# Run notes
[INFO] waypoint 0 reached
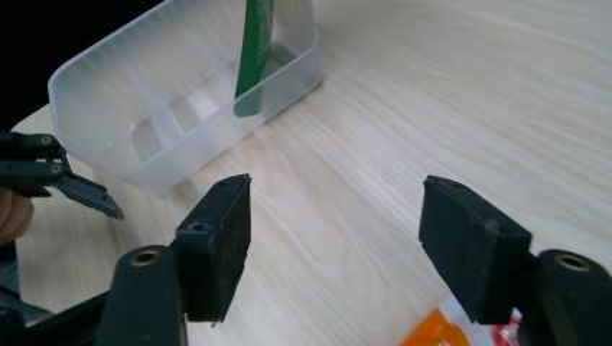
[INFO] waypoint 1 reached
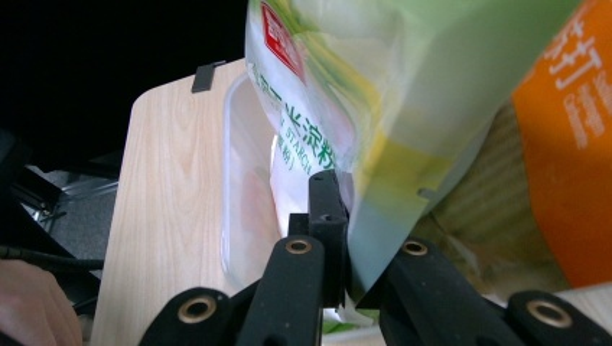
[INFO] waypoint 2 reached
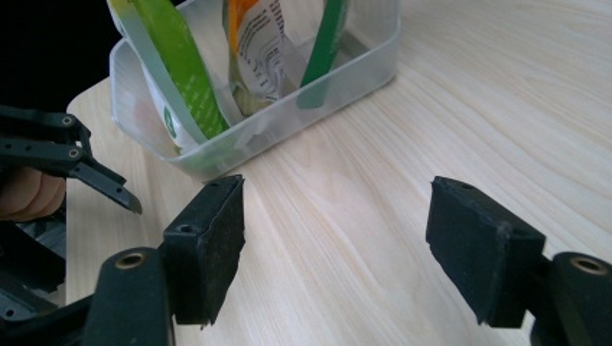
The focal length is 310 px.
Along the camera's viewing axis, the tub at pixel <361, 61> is 9.8 inches out.
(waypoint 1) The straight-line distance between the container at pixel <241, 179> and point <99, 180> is 51.3 inches.
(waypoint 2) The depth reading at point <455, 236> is 3.4 inches.
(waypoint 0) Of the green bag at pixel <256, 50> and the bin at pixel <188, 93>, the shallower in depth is the green bag.
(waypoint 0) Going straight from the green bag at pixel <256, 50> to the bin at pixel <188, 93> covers 6.4 inches.
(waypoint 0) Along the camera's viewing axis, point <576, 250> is 7.5 inches out.
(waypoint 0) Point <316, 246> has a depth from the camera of 9.4 inches.
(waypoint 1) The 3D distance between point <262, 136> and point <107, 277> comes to 6.3 inches.
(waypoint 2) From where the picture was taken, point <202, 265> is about 2.7 inches away.
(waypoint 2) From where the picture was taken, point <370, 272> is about 8.1 inches away.
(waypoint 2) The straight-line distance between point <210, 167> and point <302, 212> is 3.5 inches.
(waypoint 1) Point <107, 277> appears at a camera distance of 9.2 inches.
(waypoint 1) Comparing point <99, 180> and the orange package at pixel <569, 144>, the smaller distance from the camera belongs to the orange package at pixel <569, 144>.
